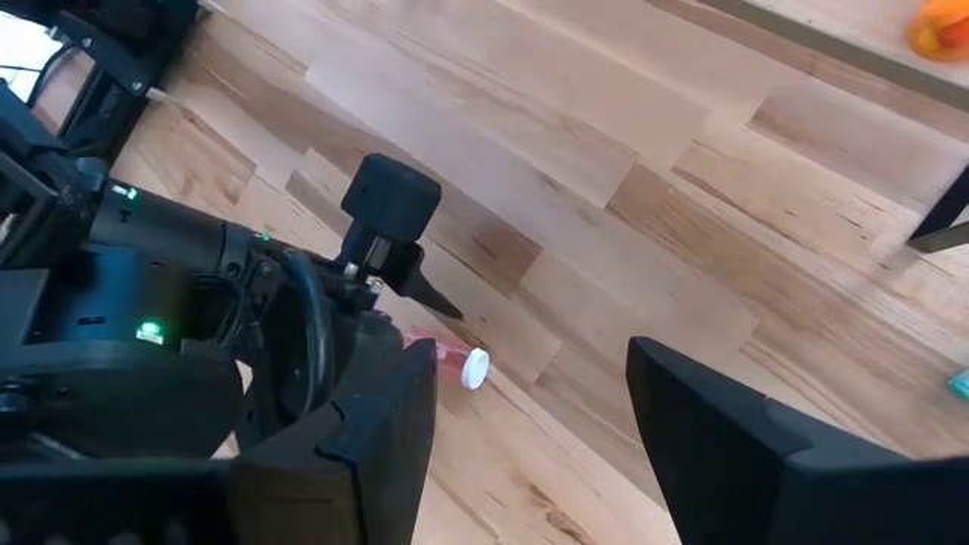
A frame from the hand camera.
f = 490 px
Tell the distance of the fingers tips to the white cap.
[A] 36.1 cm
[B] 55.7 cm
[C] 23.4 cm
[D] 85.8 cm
C
